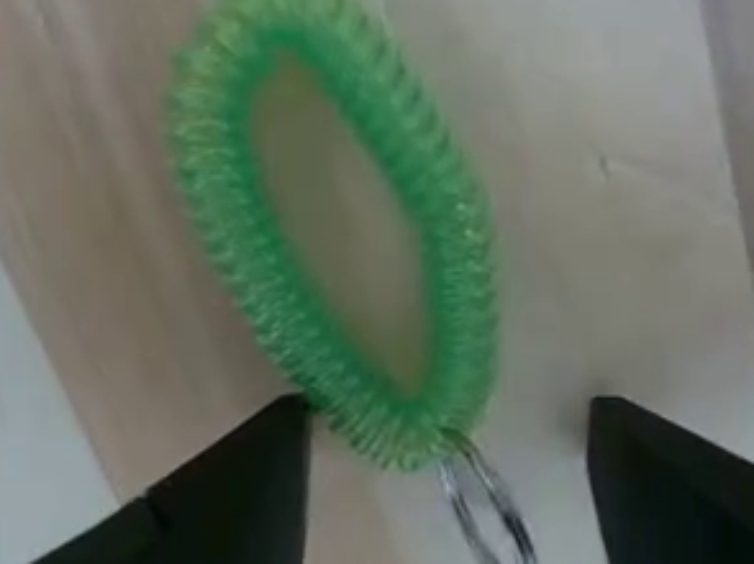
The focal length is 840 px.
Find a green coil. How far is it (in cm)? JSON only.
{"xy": [283, 11], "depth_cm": 9.3}
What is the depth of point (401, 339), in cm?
10.7
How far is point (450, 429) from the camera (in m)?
0.11
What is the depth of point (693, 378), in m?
0.11
